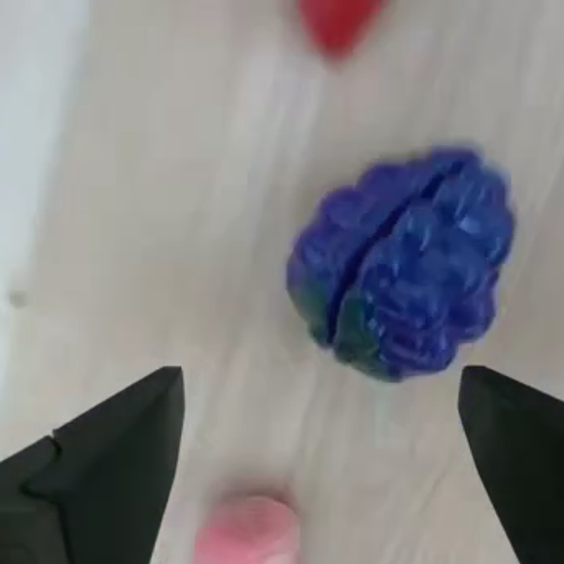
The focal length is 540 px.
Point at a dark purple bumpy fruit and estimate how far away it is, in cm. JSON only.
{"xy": [406, 264], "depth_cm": 11.5}
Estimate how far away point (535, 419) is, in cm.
8.0
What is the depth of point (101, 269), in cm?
15.9
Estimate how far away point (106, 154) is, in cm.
15.3
